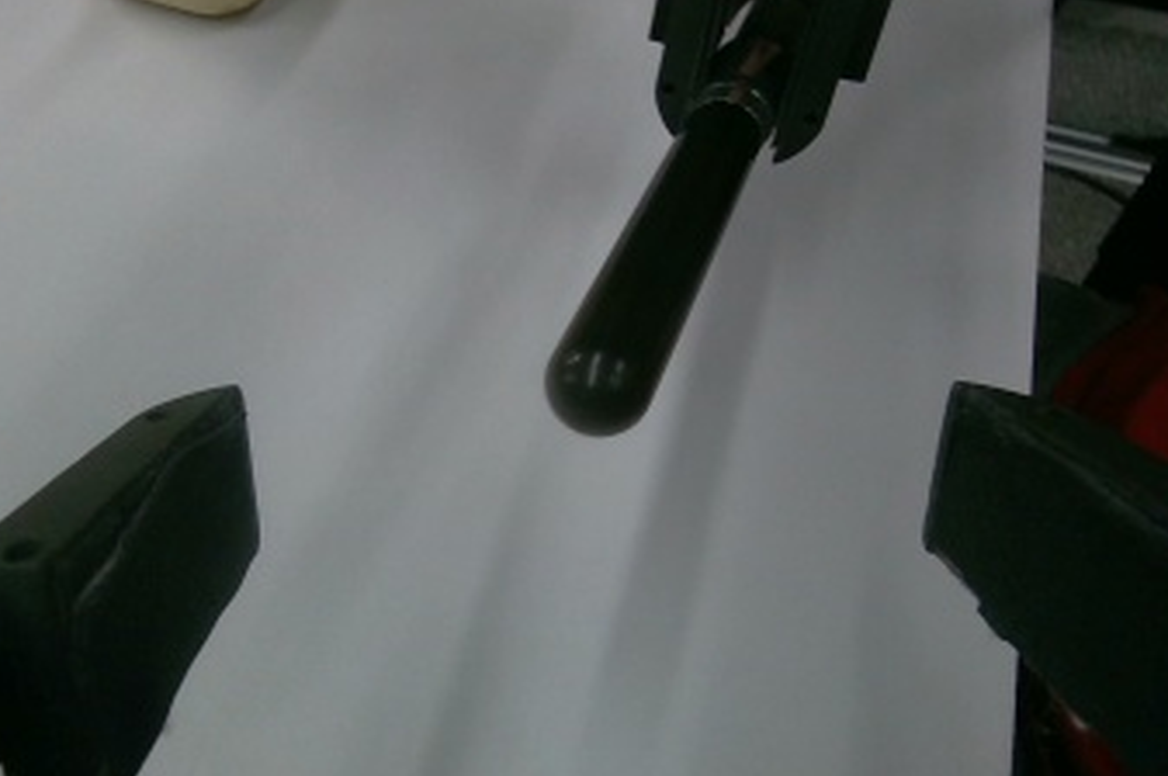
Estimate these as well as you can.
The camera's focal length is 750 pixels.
Along the camera's viewing axis, the black handle at x=608, y=365 is 11 centimeters out.
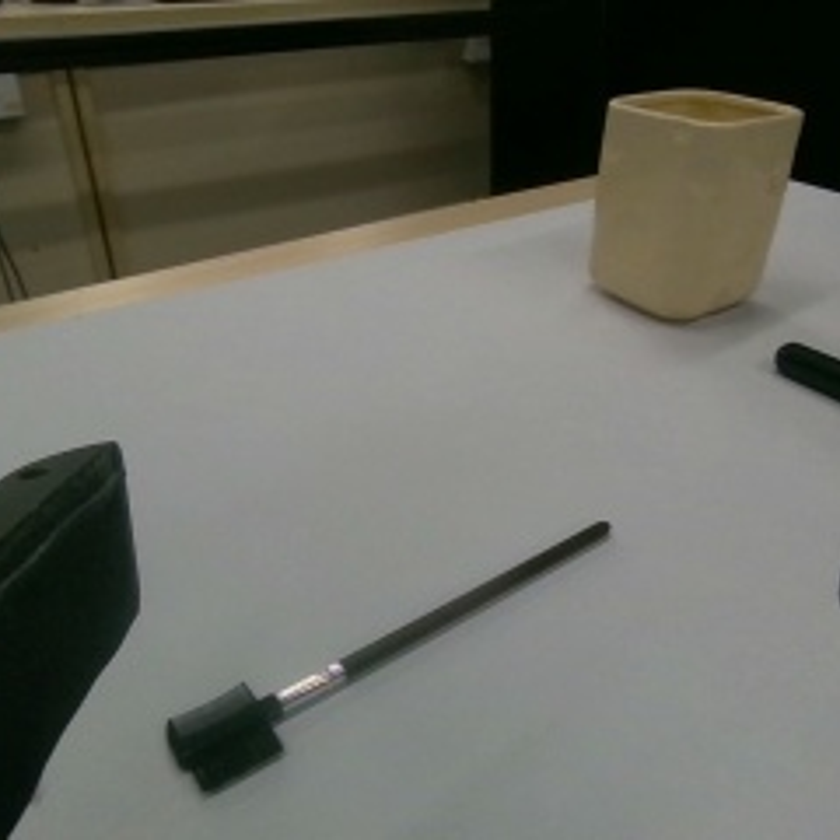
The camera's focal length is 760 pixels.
Along the camera's viewing axis, the cup at x=698, y=145 is 37 centimeters out.
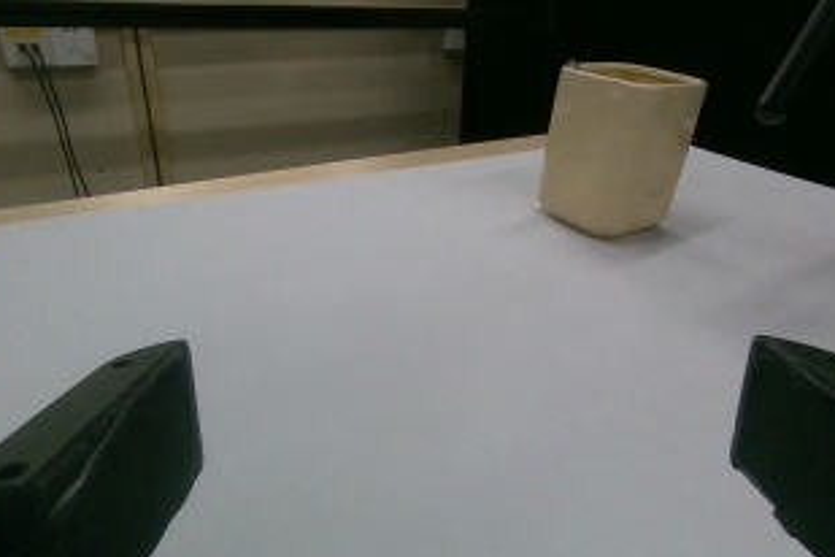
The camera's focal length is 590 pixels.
Along the camera's viewing axis, the cup at x=625, y=114 is 38 centimeters out.
